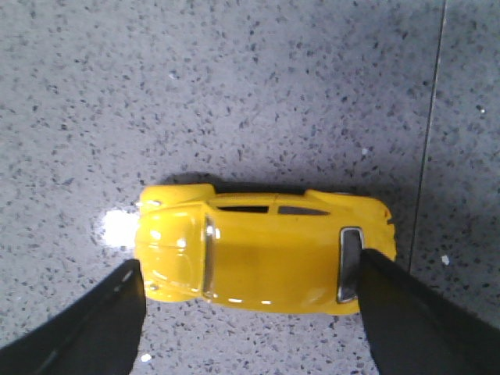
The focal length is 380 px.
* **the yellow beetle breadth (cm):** 4
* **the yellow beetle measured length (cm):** 10
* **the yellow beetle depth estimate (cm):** 13
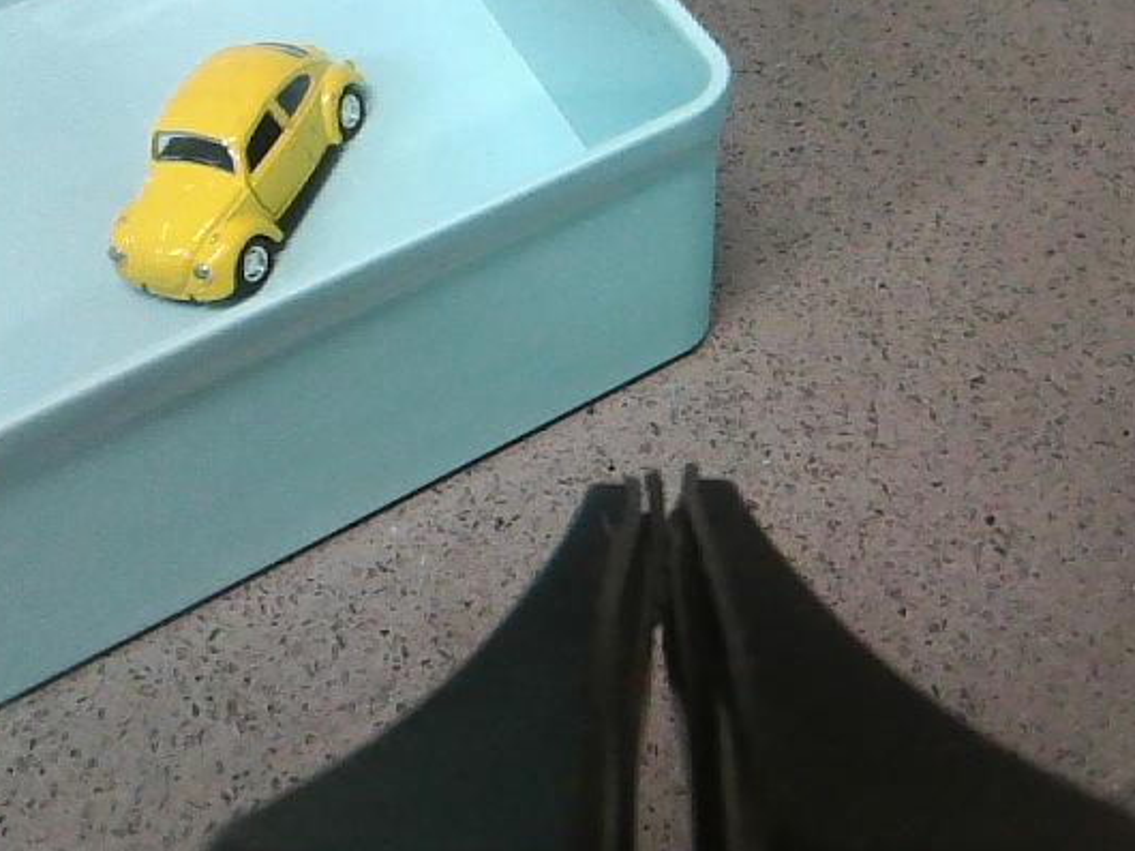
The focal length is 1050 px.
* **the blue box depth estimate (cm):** 23
